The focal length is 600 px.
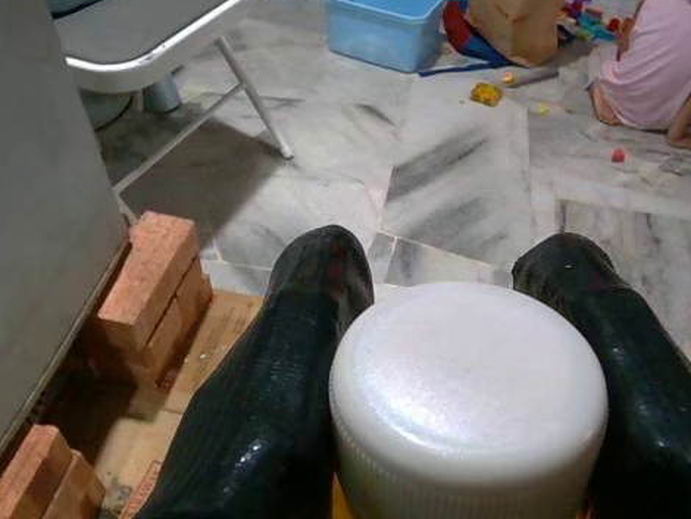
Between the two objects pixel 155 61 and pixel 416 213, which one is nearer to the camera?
pixel 155 61

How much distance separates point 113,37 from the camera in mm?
899

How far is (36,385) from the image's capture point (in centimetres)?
72.4

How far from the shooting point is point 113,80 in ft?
2.79

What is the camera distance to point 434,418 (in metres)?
0.06

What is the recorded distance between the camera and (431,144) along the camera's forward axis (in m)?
1.39

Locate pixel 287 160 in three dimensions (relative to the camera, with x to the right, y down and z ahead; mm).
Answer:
(-128, -221, 1334)

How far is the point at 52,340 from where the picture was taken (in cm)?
74.2

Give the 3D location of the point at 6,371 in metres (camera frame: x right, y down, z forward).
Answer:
(-0.361, 0.119, 0.670)

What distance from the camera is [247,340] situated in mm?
68

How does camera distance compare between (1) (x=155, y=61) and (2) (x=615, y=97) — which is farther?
(2) (x=615, y=97)

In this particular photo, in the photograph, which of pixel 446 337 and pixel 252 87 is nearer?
pixel 446 337

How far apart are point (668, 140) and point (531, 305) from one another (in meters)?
1.61

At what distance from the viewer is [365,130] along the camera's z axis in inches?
56.00

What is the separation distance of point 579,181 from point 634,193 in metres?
0.12

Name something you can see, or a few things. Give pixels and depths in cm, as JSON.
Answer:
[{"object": "white cap", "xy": [469, 421], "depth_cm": 5.7}]

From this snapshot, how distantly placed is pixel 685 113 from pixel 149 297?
1292 millimetres

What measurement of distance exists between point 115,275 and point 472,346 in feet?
2.86
